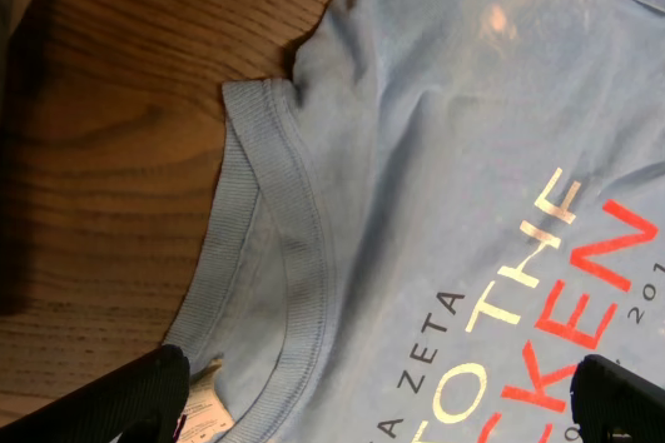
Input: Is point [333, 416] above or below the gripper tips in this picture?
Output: below
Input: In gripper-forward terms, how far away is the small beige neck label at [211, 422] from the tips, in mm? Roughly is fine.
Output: approximately 49 mm
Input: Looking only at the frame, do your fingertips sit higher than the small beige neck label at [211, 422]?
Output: yes
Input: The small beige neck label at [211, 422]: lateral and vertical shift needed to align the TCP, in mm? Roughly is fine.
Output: 74 mm left, 82 mm down
